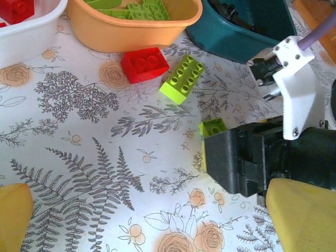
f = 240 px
**Question:** The orange container at column 125, row 30, left of the hand or right of it?
**Answer:** Left

**Question:** How far ahead of the fingertips is the teal container at column 233, row 40, measured along the gripper's pointing direction?
**Answer:** 0.257 m

**Question:** Looking down the gripper's axis, how far ahead of the tips is the white container at column 3, row 52?
**Answer:** 0.134 m

**Question:** Do we move right or left to line up with the teal container at column 233, row 40?
**Answer:** Right

